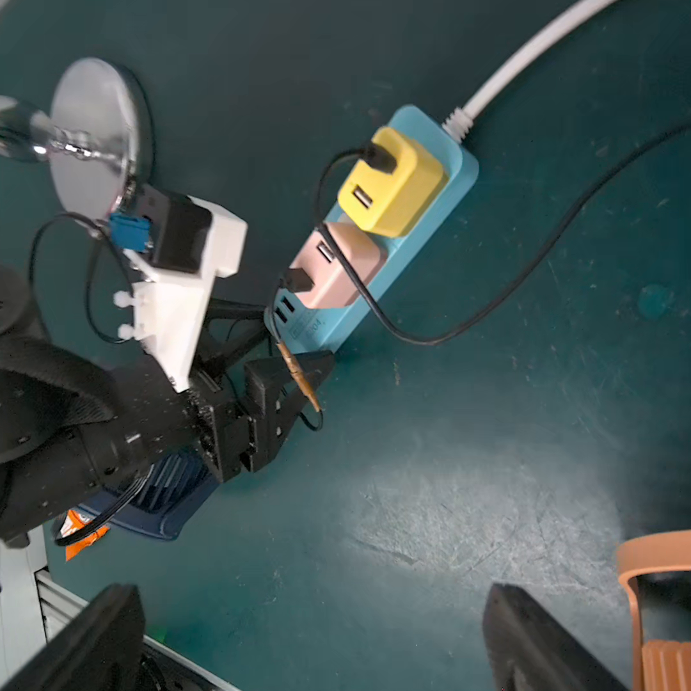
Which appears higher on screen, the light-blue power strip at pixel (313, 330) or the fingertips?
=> the light-blue power strip at pixel (313, 330)
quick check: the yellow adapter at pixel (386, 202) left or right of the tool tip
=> right
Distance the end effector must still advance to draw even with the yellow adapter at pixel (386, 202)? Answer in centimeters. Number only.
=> 16.4
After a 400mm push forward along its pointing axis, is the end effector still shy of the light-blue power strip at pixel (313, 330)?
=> no
